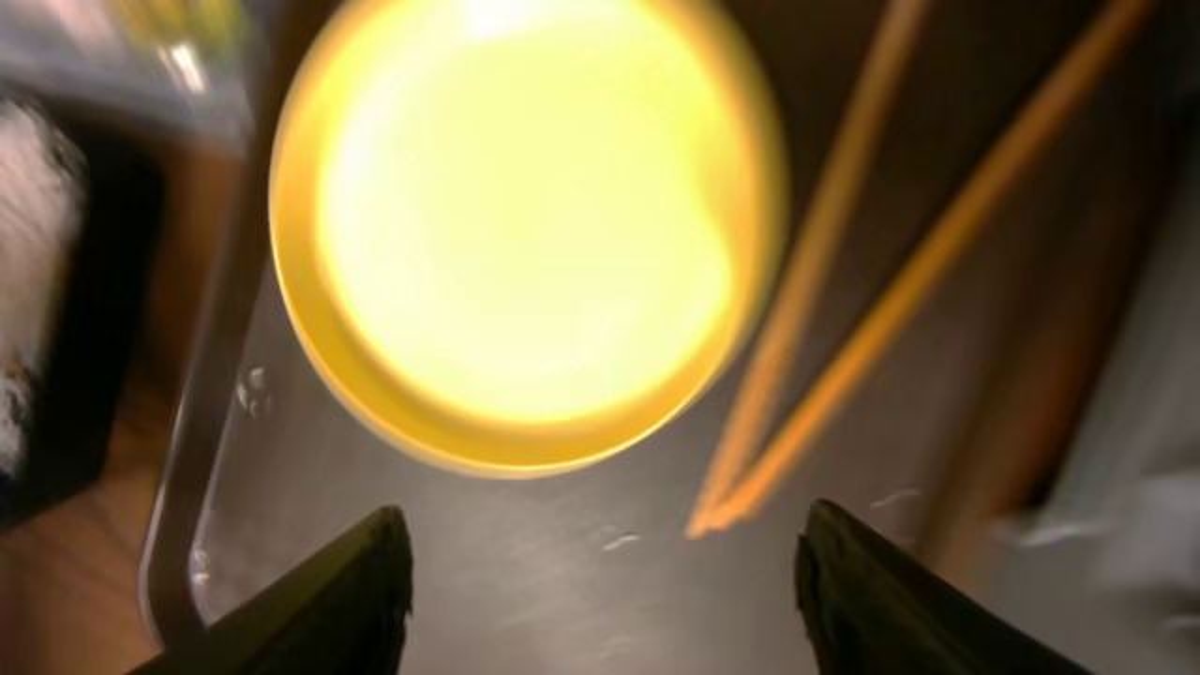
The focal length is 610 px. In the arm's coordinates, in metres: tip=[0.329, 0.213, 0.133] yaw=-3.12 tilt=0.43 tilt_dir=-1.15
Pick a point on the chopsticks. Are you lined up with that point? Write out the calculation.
Chopsticks: pixel (822, 244)
Going straight down, the gripper lands at: (657, 418)
Gap right in the image ≈ 0.056 m
Gap up in the image ≈ 0.062 m
Image right, in the arm's axes = (cos(yaw), sin(yaw)) = (cos(-3.12), sin(-3.12)) = (-1.000, -0.022)
Image up, in the arm's axes = (-sin(yaw), cos(yaw)) = (0.022, -1.000)
Move = gap right × image right + gap up × image up = 0.056 × (-1.000, -0.022) + 0.062 × (0.022, -1.000) = (-0.055, -0.063) m
Target = tip + move = (0.329, 0.213) + (-0.055, -0.063) = (0.274, 0.150) m
Distance to move = √((-0.055)² + (-0.063)²) = 0.084 m
Lined up (within 0.02 m)? 0.084 ≥ 0.02, so no
